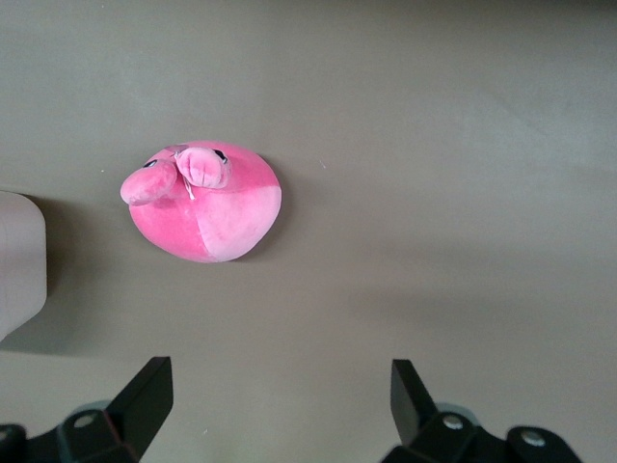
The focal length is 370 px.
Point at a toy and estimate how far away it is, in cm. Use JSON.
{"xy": [204, 198], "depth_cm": 40.8}
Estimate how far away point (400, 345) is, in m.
0.594
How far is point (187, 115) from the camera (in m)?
0.528
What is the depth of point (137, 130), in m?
0.532
